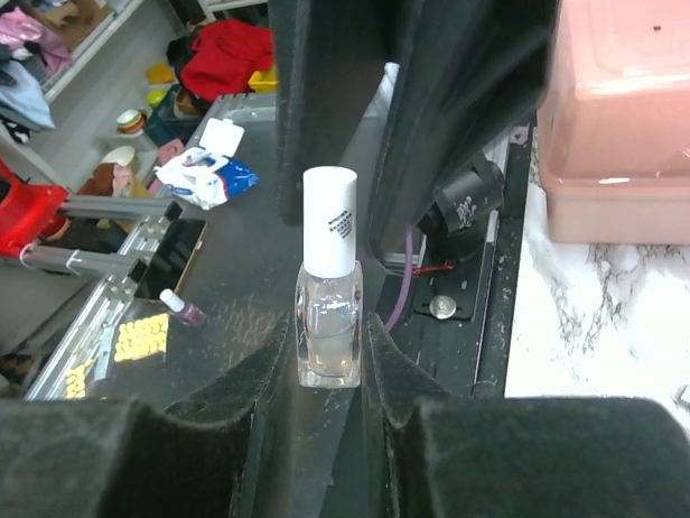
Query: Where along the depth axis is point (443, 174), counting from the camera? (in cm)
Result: 13.8 cm
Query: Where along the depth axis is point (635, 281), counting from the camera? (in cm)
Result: 45.7 cm
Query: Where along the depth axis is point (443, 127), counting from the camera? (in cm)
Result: 12.2 cm
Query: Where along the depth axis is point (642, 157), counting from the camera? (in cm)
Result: 37.6 cm
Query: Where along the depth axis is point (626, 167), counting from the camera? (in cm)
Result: 38.8 cm
